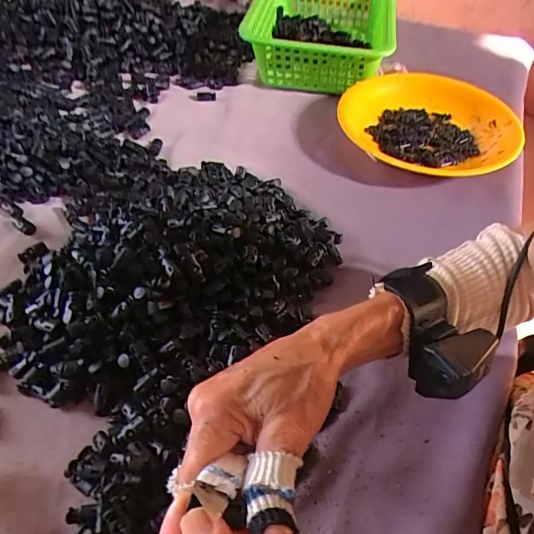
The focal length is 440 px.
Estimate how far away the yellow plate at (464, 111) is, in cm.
61.7
